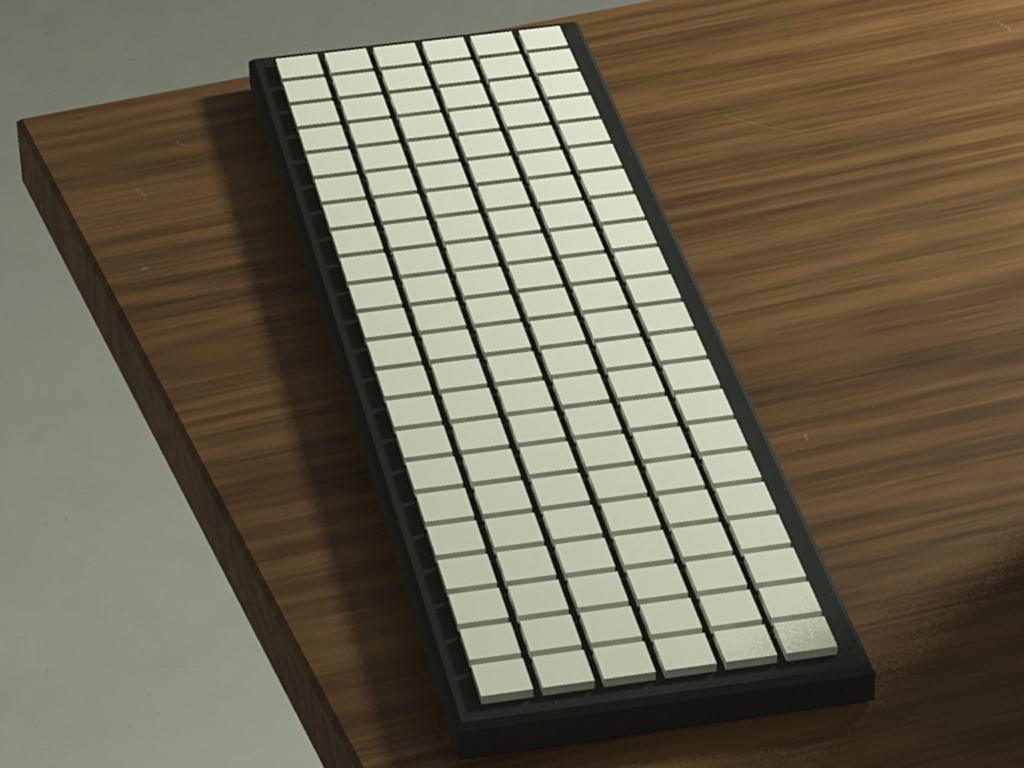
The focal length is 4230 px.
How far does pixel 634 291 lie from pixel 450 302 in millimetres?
64

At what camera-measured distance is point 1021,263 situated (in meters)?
1.51

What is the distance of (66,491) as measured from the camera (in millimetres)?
2787

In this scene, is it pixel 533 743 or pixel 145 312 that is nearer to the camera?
pixel 533 743

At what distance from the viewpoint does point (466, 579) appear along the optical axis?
4.356 ft

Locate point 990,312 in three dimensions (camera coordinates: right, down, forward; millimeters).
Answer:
(168, -25, 1485)

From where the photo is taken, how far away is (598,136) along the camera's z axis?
1.56m

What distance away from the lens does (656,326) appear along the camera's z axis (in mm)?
1450

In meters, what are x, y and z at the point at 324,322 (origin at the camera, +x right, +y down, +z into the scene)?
(-0.066, -0.022, 1.482)

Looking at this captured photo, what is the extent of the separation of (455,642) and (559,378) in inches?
5.96

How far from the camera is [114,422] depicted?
112.44 inches

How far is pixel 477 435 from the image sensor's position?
4.581 feet

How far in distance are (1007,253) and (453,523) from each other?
10.71 inches

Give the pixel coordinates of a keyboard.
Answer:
(546, 399)

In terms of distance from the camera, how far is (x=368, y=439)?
1.40 metres

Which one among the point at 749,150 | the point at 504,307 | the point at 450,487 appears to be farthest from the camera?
the point at 749,150

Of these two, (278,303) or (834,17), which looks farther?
(834,17)

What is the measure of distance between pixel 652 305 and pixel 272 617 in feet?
0.65
